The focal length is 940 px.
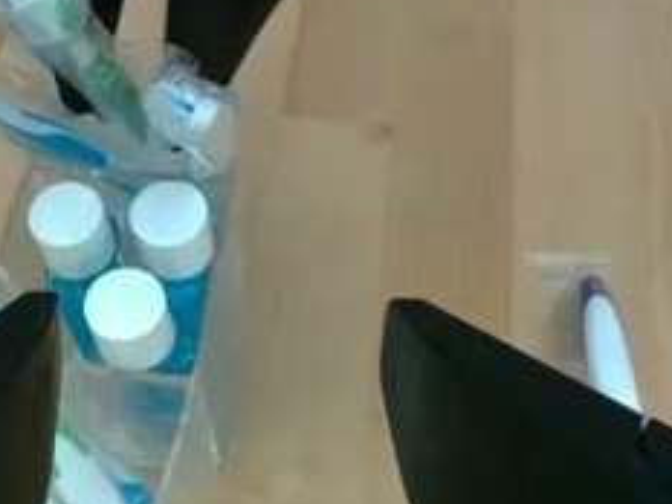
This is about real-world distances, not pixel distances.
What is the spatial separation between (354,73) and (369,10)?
0.040m

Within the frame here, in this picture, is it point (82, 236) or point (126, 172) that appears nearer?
point (82, 236)

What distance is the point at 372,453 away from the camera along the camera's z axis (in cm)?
33.5

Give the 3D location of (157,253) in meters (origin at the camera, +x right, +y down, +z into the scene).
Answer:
(-0.048, 0.001, 0.251)

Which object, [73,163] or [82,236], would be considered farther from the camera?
[73,163]

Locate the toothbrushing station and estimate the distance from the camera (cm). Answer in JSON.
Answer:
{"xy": [123, 401], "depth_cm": 25.3}

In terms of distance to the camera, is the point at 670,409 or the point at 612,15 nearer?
the point at 670,409

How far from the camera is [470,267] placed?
0.372 meters

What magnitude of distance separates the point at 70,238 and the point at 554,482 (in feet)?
0.624

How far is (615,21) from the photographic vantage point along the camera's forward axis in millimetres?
438

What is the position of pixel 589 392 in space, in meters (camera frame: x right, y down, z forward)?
(0.021, 0.012, 0.088)

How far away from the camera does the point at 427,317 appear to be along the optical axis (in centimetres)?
10.5

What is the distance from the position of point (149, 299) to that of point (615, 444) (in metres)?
0.180

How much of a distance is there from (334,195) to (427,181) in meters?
0.037

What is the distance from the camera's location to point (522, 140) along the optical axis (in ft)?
1.325

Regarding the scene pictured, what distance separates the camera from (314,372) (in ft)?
1.144

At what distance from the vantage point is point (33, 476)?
8.8 cm

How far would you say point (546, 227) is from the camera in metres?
0.382
